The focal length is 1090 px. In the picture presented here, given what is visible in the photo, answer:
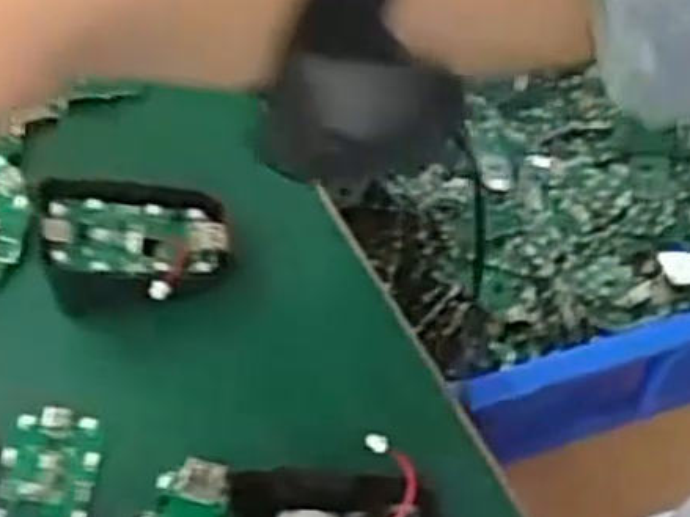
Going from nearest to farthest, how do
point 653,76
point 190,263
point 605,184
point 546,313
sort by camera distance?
point 653,76
point 190,263
point 546,313
point 605,184

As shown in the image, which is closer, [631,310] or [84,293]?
[84,293]

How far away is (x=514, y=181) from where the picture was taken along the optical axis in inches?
32.36

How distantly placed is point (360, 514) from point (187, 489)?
6.1cm

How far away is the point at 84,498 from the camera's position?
0.373 meters

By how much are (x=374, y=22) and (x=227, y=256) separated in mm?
126

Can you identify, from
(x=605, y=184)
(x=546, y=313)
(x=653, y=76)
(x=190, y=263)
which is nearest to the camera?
(x=653, y=76)

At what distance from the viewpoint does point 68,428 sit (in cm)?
38.9

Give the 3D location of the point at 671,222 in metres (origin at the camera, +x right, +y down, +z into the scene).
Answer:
(0.242, -0.027, 0.798)

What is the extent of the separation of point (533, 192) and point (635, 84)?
437 mm

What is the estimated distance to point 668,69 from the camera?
366 mm

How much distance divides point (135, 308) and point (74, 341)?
2.5 cm

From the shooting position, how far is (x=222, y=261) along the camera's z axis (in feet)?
1.352

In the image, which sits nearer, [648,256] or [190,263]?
[190,263]

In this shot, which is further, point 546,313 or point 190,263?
point 546,313

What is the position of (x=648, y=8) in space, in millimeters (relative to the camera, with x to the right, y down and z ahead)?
(98, -80, 349)

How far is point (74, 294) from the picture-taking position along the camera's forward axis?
413mm

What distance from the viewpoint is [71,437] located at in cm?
38.7

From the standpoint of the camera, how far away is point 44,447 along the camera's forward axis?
0.385 m

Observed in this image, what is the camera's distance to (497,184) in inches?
32.18

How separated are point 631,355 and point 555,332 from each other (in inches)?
2.31

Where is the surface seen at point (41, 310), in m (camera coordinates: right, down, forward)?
(-0.113, 0.020, 0.415)

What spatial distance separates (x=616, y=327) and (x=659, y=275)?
0.189 feet
